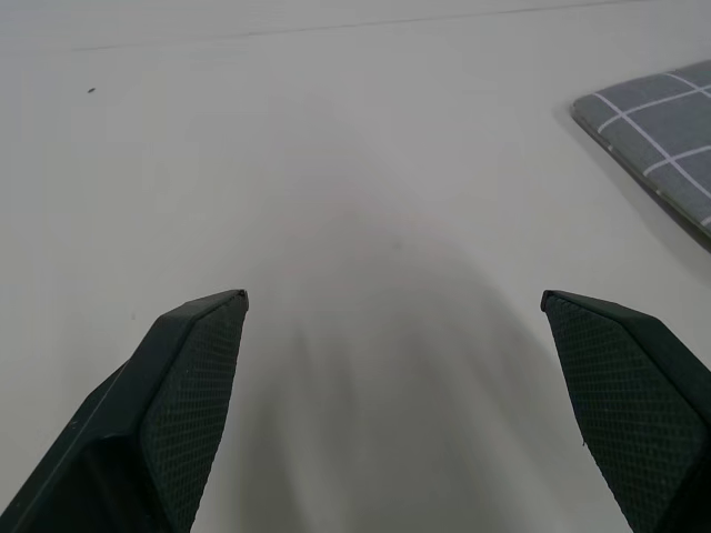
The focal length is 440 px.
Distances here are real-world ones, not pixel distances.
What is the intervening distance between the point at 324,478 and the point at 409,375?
4.1 cm

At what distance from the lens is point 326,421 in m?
0.135

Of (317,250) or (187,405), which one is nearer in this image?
(187,405)

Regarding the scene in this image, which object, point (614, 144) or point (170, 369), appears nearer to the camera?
point (170, 369)

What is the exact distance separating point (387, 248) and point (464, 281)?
0.105ft

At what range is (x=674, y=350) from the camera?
6.8 cm

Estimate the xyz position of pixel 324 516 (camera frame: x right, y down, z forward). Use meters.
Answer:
(-0.008, 0.069, 0.120)

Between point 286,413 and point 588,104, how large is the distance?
20.4 cm

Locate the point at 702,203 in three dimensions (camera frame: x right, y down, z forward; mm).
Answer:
(147, -27, 182)

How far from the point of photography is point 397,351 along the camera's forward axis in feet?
0.487

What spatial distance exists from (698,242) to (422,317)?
12.7cm

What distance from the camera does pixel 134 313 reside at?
0.148m

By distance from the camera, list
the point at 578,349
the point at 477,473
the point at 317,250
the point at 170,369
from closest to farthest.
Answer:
the point at 170,369, the point at 578,349, the point at 477,473, the point at 317,250

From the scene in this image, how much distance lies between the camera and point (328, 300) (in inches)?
6.17

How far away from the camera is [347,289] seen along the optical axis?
6.28 inches

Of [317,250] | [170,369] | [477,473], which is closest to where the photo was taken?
[170,369]

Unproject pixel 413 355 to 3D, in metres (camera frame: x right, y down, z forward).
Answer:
(0.020, 0.030, 0.148)

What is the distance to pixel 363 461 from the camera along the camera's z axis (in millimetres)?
129

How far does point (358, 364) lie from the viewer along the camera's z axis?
14.5cm

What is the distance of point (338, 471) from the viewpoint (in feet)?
0.417

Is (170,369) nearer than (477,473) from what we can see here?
Yes
